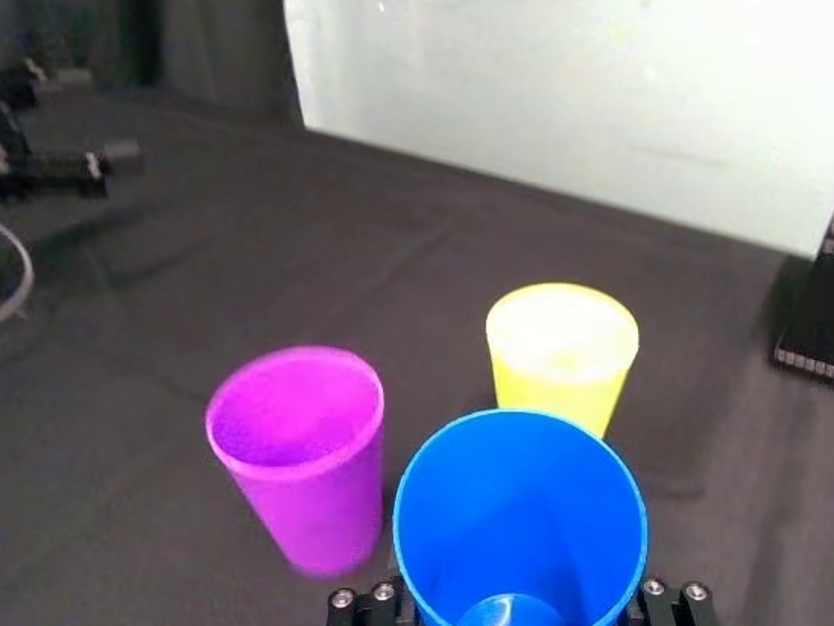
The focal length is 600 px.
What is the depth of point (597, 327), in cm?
27.2
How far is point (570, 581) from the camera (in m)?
0.184
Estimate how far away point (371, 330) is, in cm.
38.8
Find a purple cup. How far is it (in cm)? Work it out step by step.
Position in the image: (298, 438)
Opposite edges: (294, 348), (294, 565)
Size in pixels = 565 − 348 = 217 px
Actual size ≈ 9.2 cm
Distance = focal length × actual size ÷ size in pixels = 600 × 9.2 ÷ 217 = 25.4 cm
